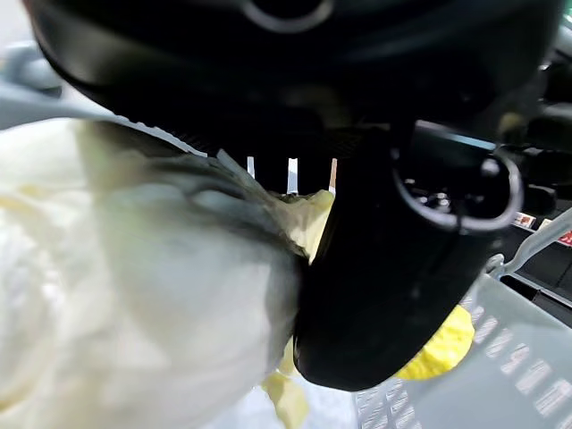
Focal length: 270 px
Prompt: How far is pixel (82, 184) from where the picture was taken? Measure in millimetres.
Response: 66 mm

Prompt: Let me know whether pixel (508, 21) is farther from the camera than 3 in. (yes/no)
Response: no

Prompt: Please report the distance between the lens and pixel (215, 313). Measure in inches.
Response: 2.7 in

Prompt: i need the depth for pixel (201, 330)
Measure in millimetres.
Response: 66 mm

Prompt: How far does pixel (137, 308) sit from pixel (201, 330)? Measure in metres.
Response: 0.015 m

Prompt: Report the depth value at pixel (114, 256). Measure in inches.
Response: 2.5 in

